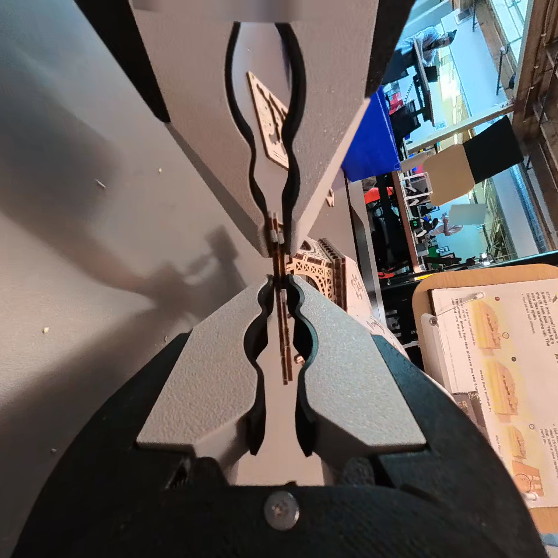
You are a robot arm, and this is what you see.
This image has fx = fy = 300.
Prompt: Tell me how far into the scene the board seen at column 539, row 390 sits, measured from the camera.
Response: about 38.2 cm

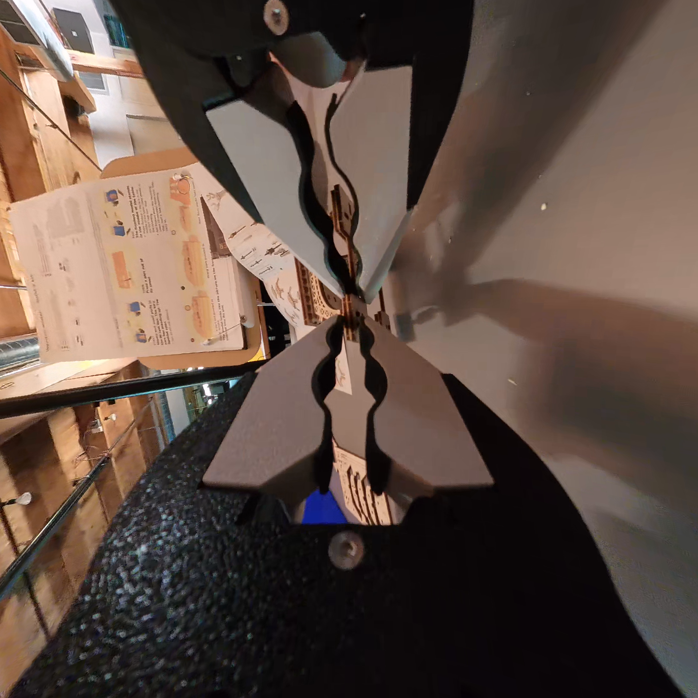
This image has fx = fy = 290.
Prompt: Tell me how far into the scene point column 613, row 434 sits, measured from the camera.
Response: about 9.9 cm

